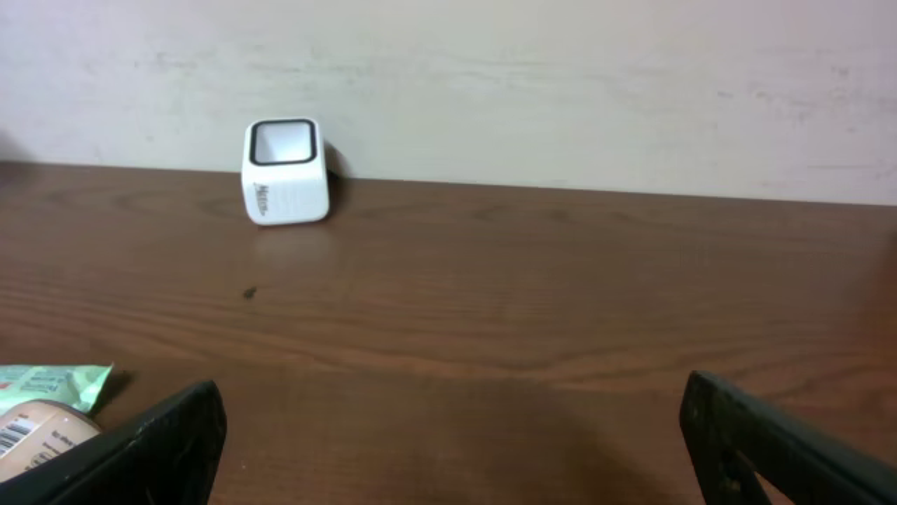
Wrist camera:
### How far is the green-and-white pack in front of your fingers, counting only the gripper's forward direction (inches)?
5.7

### To get my fingers lined up with the green-and-white pack, which way and how far do I move sideways (inches)? Positive means left.
9.2

